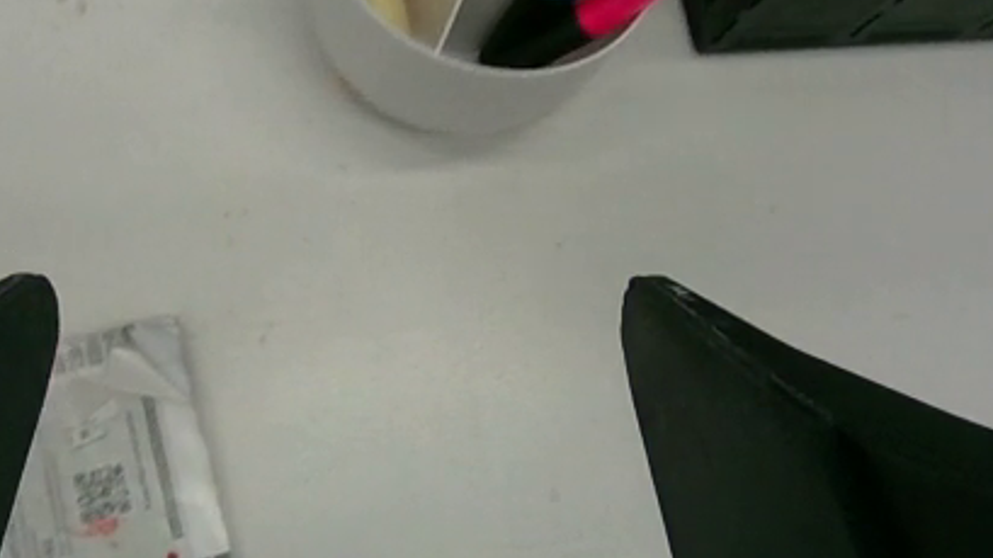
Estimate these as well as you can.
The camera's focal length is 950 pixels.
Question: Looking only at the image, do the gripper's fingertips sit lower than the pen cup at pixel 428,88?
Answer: yes

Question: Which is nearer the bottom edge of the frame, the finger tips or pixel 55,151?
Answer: the finger tips

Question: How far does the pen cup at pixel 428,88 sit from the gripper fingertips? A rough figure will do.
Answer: 0.25m

